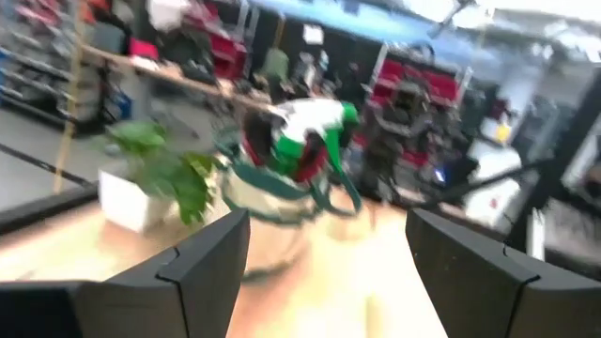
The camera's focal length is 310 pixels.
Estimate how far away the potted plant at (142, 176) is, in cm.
35.8
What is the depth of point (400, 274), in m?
0.47
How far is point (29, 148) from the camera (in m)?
2.17
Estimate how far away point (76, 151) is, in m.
2.35
